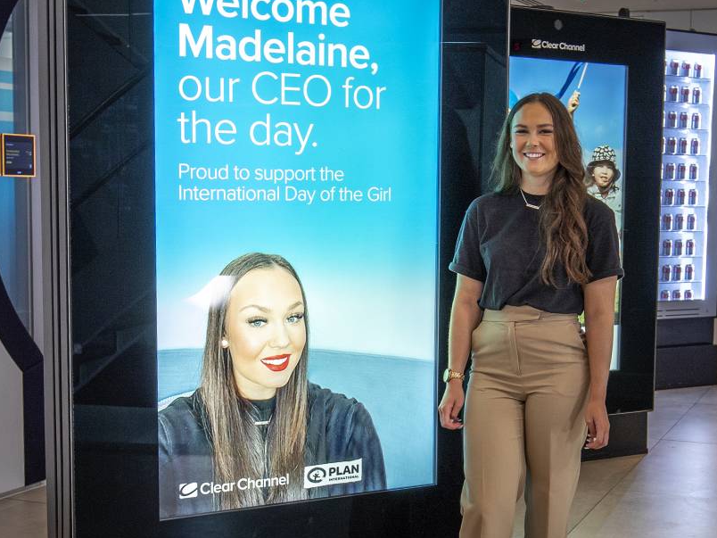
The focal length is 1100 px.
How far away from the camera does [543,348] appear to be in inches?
121

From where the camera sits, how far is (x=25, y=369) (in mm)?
5317

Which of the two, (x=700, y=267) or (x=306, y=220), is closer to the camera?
(x=306, y=220)

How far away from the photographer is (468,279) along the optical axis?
325 cm

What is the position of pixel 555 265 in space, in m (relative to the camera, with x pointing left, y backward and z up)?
(-0.56, -3.08, 0.01)

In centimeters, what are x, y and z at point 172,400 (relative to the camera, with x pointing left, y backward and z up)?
(53, -317, -38)

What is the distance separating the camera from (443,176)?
11.4 feet

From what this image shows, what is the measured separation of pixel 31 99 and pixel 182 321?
8.44 ft

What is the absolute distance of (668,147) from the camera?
8.06 metres

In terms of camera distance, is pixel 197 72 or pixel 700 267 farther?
pixel 700 267

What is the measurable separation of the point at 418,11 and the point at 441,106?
0.30 metres

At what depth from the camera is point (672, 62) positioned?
318 inches

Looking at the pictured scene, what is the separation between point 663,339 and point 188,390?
594 cm

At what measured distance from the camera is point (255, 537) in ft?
10.8

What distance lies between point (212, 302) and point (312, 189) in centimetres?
45

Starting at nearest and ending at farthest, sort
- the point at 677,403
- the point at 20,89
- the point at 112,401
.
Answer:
the point at 112,401, the point at 20,89, the point at 677,403

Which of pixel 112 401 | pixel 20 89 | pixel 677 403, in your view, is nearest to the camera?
pixel 112 401

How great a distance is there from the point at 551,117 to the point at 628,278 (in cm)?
319

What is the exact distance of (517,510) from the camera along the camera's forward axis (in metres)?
5.30

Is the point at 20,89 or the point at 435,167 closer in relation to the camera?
the point at 435,167

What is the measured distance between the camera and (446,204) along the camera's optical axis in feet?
11.5

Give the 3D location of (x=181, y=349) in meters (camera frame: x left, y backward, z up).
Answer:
(0.51, -3.17, -0.23)

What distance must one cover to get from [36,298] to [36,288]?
0.16ft
